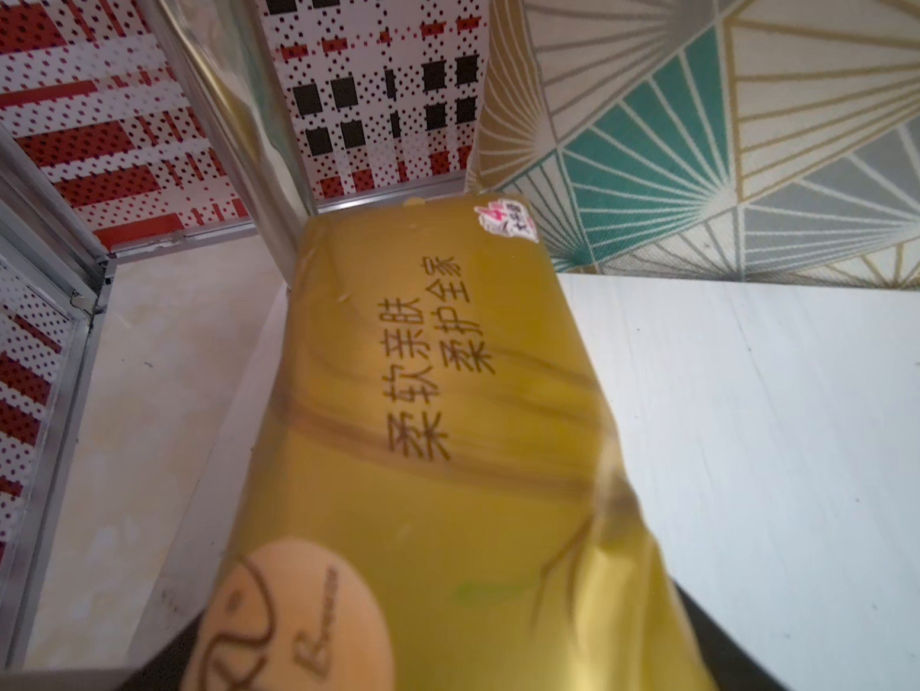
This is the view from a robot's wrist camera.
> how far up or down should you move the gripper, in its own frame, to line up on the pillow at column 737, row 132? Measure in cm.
For the arm to point straight at the pillow at column 737, row 132, its up/down shift in the gripper frame is 8.3cm up.
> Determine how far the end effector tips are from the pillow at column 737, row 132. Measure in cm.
roughly 16.7cm
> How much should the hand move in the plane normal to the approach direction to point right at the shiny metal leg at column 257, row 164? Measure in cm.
It's 7.1cm to the left and 7.3cm up in the gripper's frame.
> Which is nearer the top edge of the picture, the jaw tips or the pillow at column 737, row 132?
The pillow at column 737, row 132 is nearer the top of the picture than the jaw tips.
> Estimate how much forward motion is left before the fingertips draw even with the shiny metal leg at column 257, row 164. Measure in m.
0.095m.
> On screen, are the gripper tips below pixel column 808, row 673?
No.
